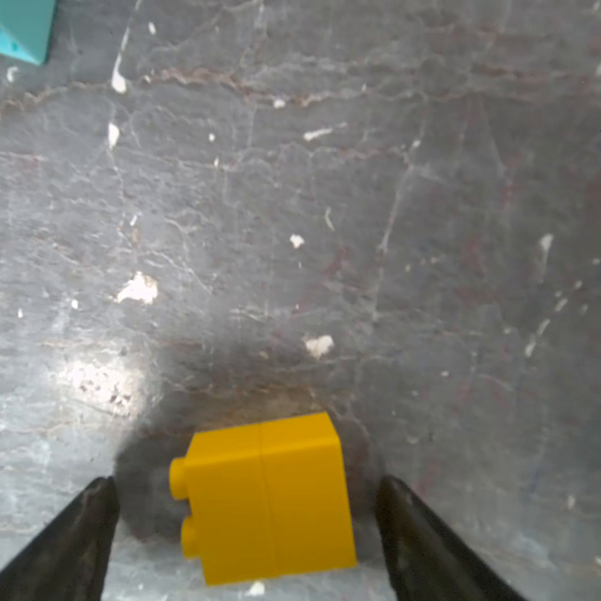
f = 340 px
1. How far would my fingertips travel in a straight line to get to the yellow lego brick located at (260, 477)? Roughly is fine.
0.02 meters
